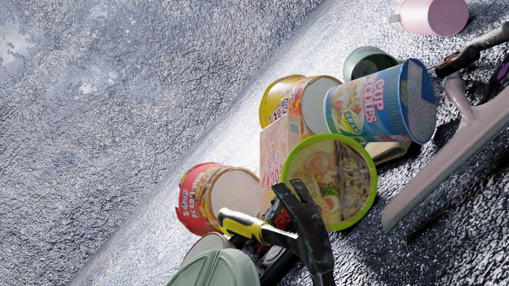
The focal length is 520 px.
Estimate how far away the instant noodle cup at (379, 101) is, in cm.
61.2
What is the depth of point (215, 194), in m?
0.843
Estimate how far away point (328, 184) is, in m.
0.587
